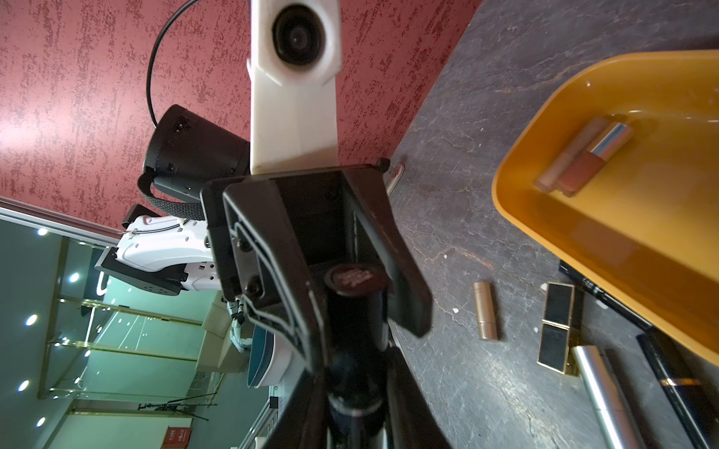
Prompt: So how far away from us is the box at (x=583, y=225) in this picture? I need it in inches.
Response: Roughly 10.2 inches from the viewpoint.

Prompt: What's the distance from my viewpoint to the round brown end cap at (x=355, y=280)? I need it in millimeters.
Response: The depth is 75 millimeters.

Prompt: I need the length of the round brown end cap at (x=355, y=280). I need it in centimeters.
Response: Looks like 1.9 centimeters.

